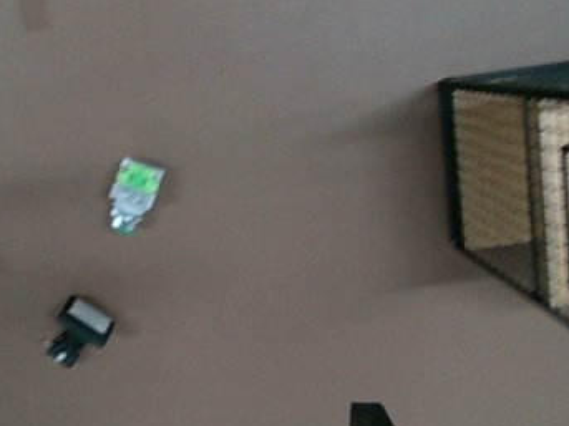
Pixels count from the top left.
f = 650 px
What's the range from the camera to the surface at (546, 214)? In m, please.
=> It's 0.461 metres away.
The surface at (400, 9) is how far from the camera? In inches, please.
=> That's 22.7 inches.
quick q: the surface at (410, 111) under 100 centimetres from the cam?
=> Yes.
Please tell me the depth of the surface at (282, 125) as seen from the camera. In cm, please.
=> Its depth is about 58.6 centimetres.
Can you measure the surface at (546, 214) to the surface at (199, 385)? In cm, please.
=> Roughly 35.5 centimetres.
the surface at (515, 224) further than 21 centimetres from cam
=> Yes.
